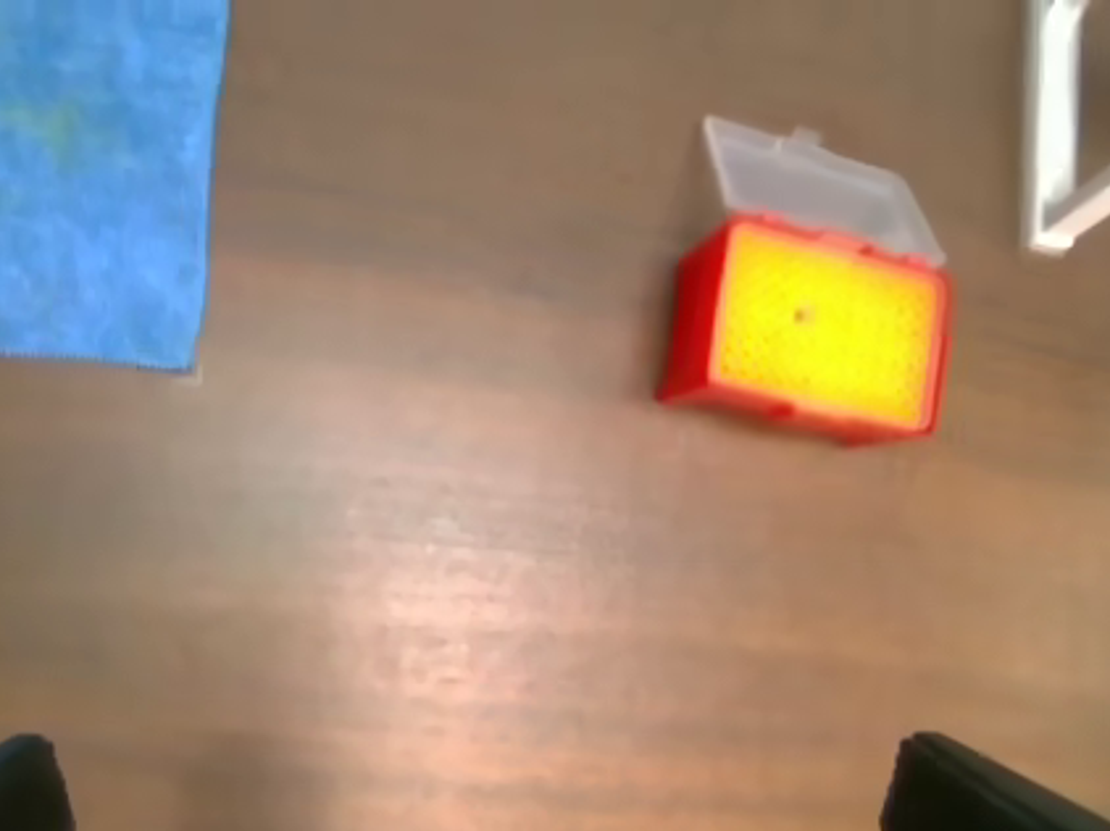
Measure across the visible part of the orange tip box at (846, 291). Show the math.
Physical span: about 13.5 cm
Opposite edges: (682, 261), (948, 311)
Span in pixels = sqrt((948 - 682)^2 + (311 - 261)^2) = 271 px
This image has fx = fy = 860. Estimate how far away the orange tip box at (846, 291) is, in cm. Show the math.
Depth = focal length * physical span / span in pixels = 860 * 13.5 / 271 = 42.8 cm
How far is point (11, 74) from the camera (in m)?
0.394
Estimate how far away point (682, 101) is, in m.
0.471
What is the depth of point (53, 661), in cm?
37.9
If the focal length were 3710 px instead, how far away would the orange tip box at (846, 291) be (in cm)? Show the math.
Depth = focal length * physical span / span in pixels = 3710 * 13.5 / 271 = 184.8 cm
